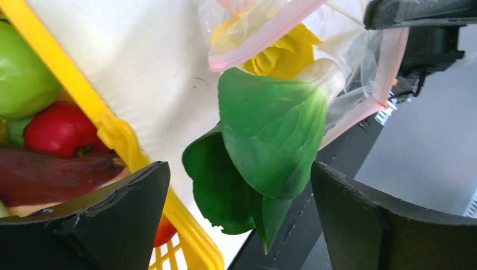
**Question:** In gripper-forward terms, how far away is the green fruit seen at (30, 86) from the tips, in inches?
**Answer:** approx. 3.1in

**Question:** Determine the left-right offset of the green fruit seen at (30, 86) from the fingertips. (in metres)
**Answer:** left by 0.175m

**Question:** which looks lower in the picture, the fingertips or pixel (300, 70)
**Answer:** the fingertips

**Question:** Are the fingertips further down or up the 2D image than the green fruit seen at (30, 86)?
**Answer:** down

